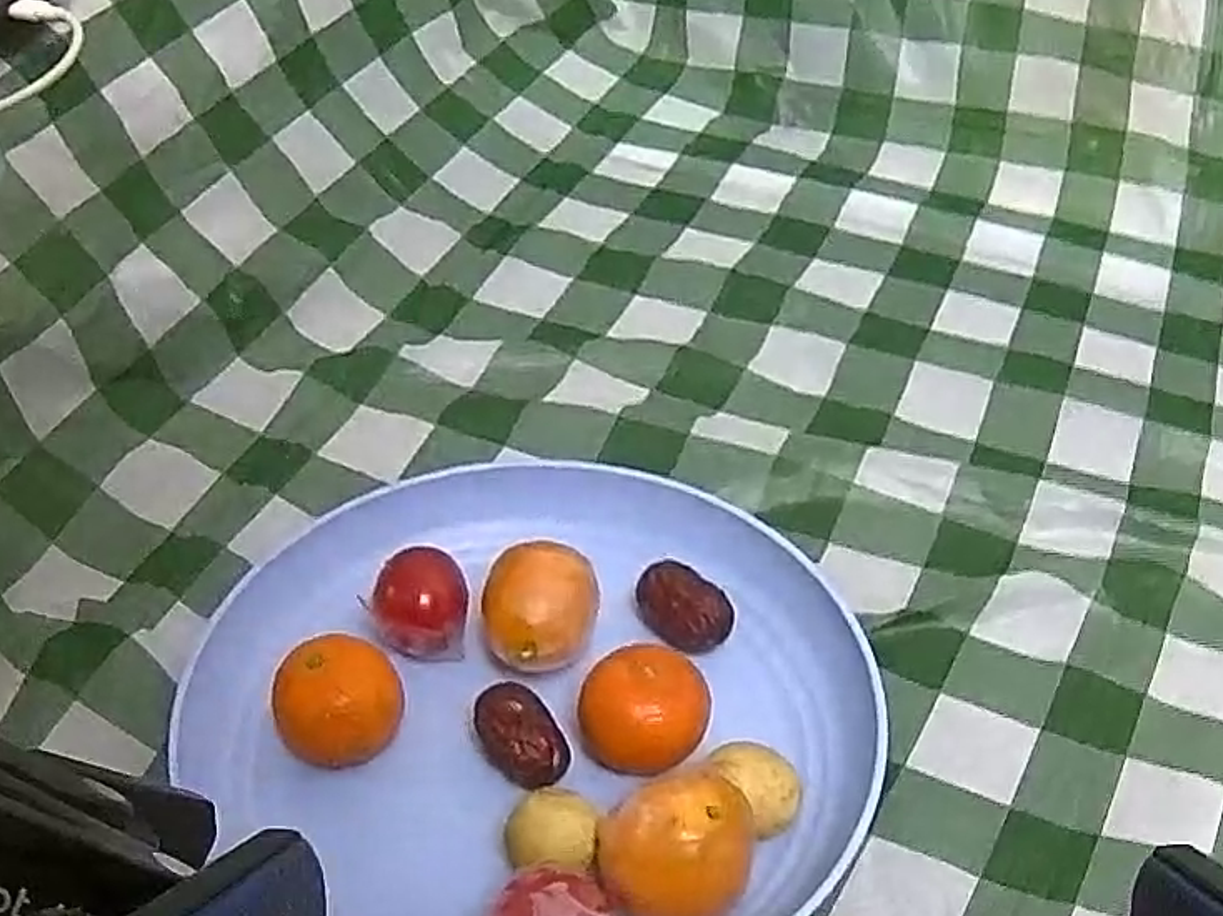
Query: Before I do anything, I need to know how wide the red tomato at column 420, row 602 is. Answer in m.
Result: around 0.031 m
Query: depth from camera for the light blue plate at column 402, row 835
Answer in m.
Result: around 0.328 m
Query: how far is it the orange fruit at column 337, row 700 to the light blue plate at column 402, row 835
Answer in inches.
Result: around 1.6 in
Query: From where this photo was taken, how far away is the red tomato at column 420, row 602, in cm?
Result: around 36.6 cm
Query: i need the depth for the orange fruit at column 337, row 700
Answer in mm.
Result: around 331 mm
